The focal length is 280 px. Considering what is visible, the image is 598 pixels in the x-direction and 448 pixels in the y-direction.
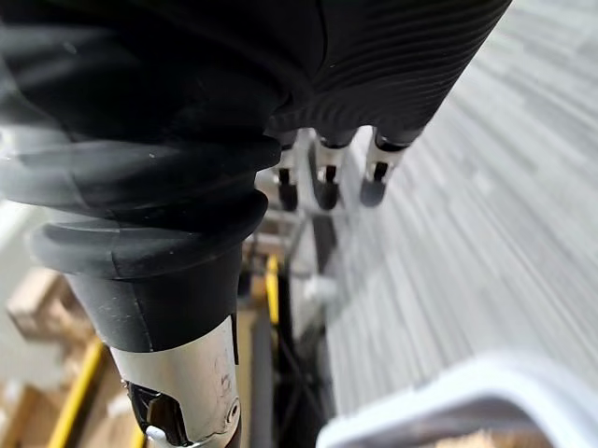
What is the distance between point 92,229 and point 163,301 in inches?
0.85

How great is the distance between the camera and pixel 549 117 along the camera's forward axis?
64.2cm

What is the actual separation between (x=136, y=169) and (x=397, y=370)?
3.681 feet

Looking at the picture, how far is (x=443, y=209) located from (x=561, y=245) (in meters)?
0.335

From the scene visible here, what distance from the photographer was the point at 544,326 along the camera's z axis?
0.578m

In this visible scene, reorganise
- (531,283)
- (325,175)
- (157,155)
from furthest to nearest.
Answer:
(531,283), (325,175), (157,155)

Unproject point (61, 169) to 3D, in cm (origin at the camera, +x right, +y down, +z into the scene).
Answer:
(-3.8, -1.1, 4.6)

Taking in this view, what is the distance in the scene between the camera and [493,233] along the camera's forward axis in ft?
2.360

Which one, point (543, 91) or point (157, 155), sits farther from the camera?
point (543, 91)

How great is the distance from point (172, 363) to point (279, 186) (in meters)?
0.125

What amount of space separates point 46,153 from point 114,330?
0.040 metres

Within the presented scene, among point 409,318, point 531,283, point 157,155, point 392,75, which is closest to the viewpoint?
point 157,155

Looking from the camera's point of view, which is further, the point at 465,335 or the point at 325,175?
the point at 465,335

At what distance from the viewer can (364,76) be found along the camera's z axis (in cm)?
7.5

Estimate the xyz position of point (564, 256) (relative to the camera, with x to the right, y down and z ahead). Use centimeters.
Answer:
(54.4, 4.0, 56.3)

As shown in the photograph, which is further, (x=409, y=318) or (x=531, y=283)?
(x=409, y=318)

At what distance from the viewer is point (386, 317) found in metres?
1.077

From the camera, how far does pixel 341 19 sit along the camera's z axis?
5.5cm

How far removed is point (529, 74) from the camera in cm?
70.0

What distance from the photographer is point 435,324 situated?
2.813 ft

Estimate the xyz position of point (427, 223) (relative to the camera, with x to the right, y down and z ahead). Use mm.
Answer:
(446, -41, 938)

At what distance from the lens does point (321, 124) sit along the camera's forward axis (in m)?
0.104

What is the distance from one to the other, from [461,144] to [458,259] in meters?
0.349
